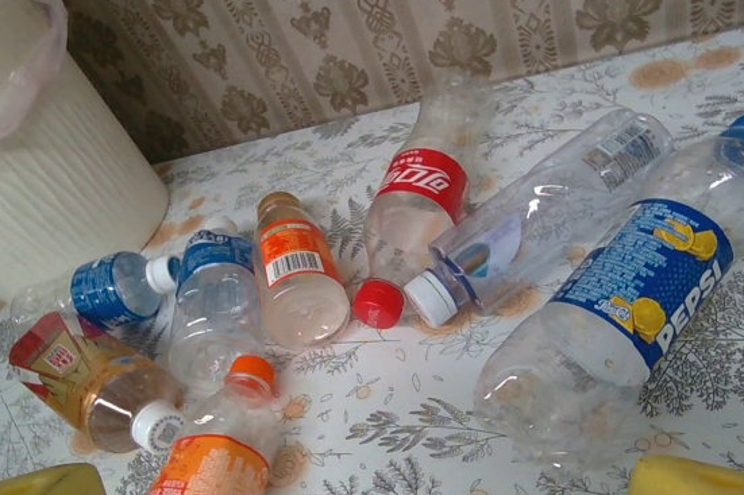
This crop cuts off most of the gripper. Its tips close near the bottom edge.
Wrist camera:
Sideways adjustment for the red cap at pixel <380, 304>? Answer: 1.2 cm to the right
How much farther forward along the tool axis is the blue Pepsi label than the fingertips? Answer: Approx. 13.8 cm
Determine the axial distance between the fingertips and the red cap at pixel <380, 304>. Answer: Approx. 21.5 cm
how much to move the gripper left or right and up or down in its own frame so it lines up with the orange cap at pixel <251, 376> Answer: 7.0 cm to the left / 12.7 cm down
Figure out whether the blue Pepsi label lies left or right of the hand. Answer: Right
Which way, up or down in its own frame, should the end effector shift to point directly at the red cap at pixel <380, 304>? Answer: Down
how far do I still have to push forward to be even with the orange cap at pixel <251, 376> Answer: Approx. 21.5 cm
